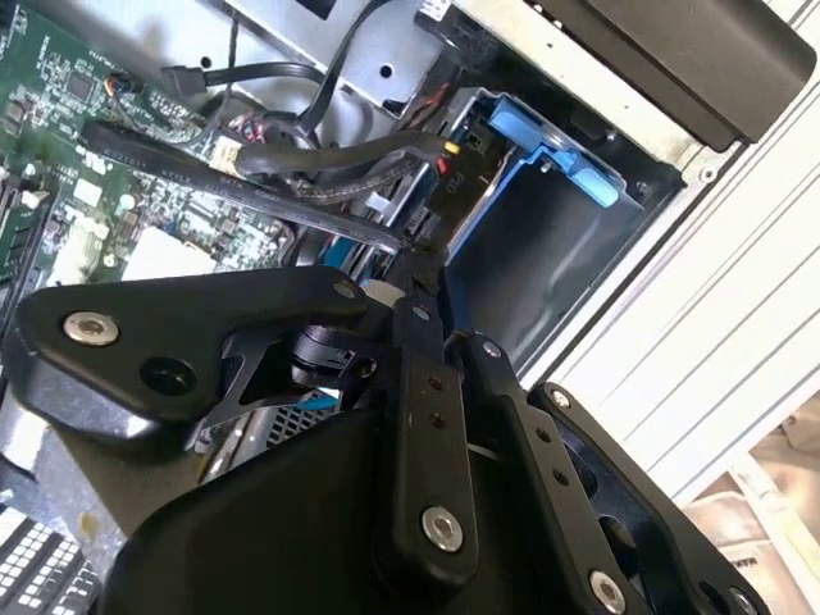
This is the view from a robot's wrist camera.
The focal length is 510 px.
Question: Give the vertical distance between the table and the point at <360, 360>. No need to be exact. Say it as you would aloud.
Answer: twenty-two centimetres

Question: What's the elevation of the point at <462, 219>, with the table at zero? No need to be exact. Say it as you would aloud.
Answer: fourteen centimetres

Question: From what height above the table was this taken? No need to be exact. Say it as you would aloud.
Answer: thirty-one centimetres

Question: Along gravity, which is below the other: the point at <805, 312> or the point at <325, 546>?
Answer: the point at <805, 312>

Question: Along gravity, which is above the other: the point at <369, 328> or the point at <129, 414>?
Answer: the point at <129, 414>

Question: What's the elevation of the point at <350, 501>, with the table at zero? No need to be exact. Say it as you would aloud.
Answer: twenty-six centimetres

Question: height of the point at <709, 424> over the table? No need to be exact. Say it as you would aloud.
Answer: zero centimetres

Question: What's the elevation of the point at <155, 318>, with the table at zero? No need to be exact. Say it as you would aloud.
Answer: twenty-four centimetres

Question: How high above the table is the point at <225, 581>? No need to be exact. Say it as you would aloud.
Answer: twenty-eight centimetres

